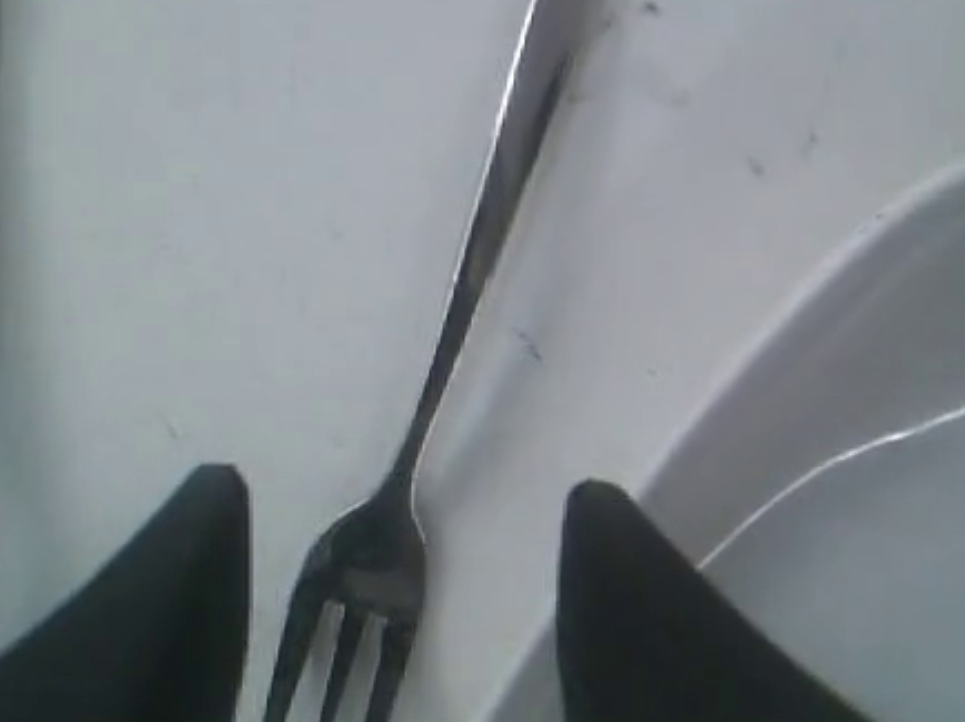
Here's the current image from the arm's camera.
remaining fingertip advance to the steel fork at column 452, row 363?
0.076 m forward.
How far is the large white plate at column 908, row 563 laterally from where the fingertips are?
About 0.091 m right.
